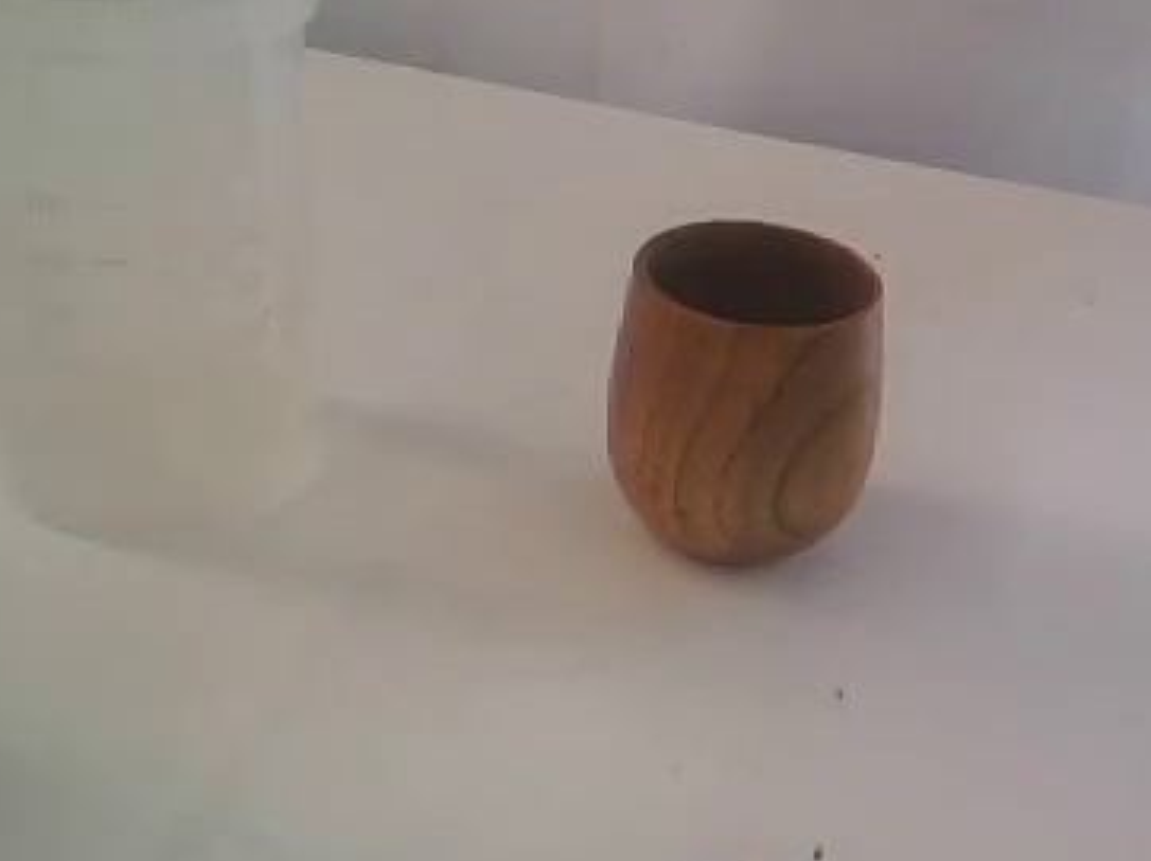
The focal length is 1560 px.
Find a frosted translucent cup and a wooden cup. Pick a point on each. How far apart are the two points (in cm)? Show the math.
Frosted translucent cup: at (103, 77), depth ~ 34.8 cm
Wooden cup: at (745, 389), depth ~ 39.4 cm
Offset across the image ~ 15.4 cm
Depth offset = 39.4 - 34.8 = 4.6 cm
Straight-line distance = sqrt(offset across the image**2 + depth offset**2) = sqrt(15.4**2 + 4.6**2) = 16.1 cm
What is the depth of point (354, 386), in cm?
50.8
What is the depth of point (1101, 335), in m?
0.600
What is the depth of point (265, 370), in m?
0.420
